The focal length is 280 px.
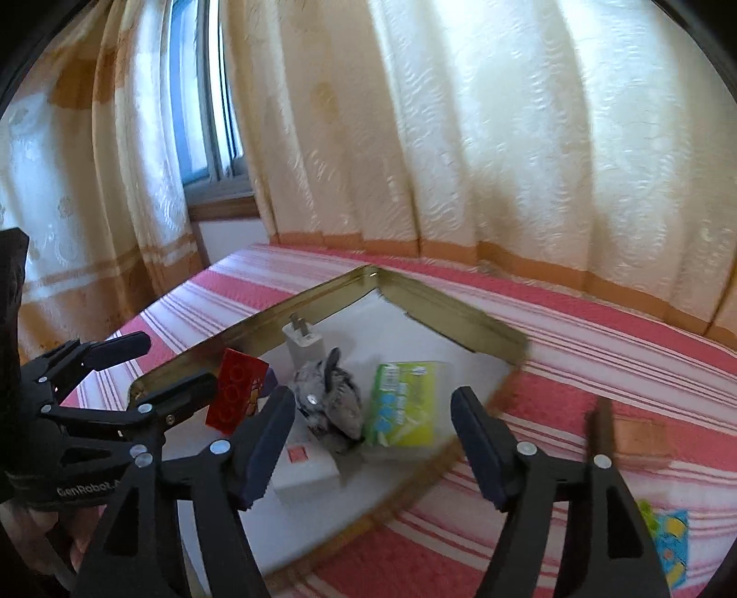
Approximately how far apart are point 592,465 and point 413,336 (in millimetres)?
217

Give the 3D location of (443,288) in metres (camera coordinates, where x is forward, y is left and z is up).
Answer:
(0.356, -0.092, 0.037)

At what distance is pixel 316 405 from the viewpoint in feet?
0.516

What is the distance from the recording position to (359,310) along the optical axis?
311 millimetres

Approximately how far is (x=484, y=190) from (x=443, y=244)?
0.318ft

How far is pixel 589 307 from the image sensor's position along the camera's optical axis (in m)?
0.288

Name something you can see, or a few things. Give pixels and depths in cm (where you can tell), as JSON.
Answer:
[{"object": "white plug adapter", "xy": [304, 343], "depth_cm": 20.9}, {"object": "green packet", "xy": [403, 405], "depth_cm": 17.6}, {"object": "white box", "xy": [307, 469], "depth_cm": 14.4}, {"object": "grey speckled hair clip", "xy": [330, 400], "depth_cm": 15.6}, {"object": "brown block", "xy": [638, 437]}]

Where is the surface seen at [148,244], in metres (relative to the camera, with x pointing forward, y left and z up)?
(0.743, 0.788, 0.255)

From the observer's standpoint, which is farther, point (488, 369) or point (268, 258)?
point (268, 258)

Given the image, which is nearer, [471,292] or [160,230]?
[471,292]

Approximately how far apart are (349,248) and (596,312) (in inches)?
15.54

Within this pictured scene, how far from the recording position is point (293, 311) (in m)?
0.270

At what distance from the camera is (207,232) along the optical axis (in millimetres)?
763

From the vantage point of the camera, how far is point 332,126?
346 millimetres

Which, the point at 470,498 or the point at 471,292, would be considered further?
the point at 471,292

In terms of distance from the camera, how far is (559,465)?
6.5cm

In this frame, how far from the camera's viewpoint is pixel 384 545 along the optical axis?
0.414 feet

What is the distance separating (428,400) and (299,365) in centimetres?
10.8
